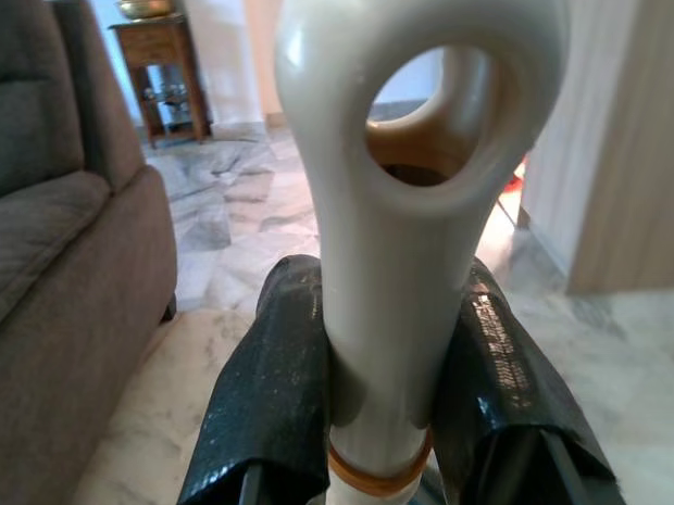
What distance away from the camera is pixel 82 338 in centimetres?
81.3

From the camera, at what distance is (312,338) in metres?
0.07

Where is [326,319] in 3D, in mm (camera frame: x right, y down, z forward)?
(-2, 10, 69)

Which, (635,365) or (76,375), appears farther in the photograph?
(635,365)

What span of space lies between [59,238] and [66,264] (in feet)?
0.16

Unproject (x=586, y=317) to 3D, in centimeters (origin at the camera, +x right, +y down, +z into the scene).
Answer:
(66.8, 17.4, 117.1)

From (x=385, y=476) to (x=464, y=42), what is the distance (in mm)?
78

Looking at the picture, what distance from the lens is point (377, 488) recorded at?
0.09 m

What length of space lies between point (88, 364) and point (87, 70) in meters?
0.59

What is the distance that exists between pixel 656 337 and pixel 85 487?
1331 millimetres

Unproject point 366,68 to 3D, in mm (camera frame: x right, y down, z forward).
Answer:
(4, -26, 63)

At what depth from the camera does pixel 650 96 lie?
92.5 centimetres

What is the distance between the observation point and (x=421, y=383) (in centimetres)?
7.1

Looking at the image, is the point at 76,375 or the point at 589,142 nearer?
the point at 76,375

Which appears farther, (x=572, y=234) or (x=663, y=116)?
(x=572, y=234)

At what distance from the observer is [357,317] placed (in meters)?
0.06

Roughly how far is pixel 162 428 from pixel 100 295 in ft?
1.11

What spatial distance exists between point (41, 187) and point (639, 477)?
1.23 metres

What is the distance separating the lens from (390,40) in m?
0.06

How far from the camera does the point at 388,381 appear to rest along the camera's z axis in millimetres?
69

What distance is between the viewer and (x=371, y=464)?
84mm
